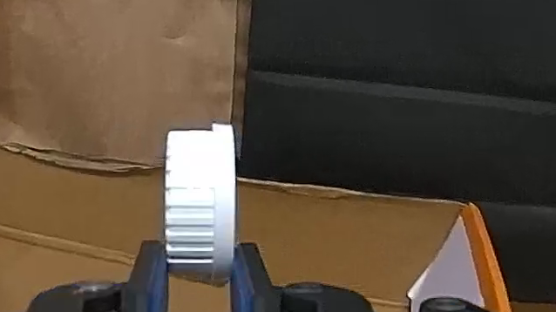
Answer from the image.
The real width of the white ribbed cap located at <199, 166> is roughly 14 millimetres.
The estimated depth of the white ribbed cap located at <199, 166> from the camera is 134 millimetres.
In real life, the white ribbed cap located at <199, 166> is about 31 millimetres long.
